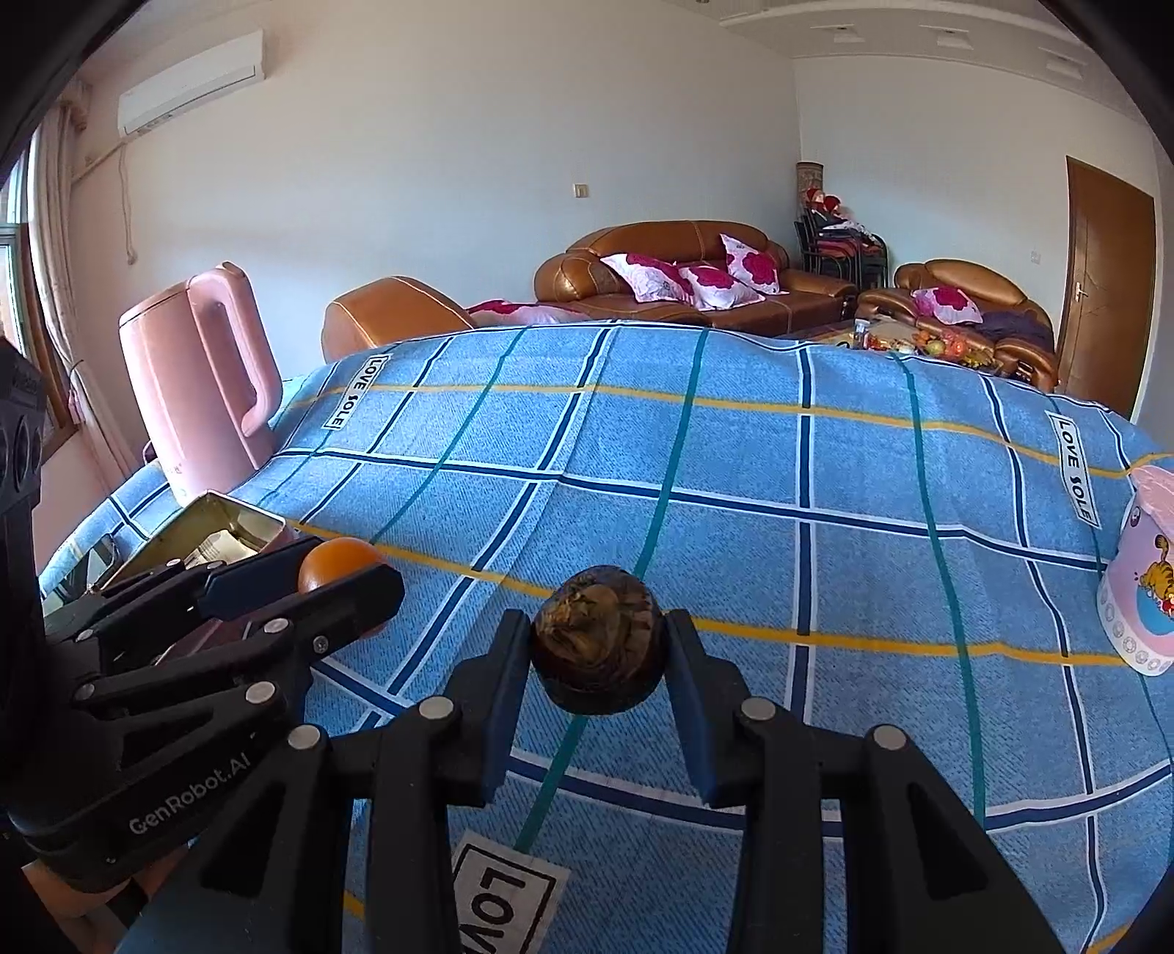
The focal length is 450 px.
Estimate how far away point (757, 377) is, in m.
0.278
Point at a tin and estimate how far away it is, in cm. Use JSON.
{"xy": [219, 514], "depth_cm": 23.9}
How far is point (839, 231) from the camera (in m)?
2.703
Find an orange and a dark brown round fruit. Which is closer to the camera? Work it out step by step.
Orange: at (333, 562), depth ~ 13.0 cm
Dark brown round fruit: at (599, 649), depth ~ 10.3 cm
Compare the depths: 10.3 < 13.0
Closer: dark brown round fruit
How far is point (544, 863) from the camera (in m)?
0.109
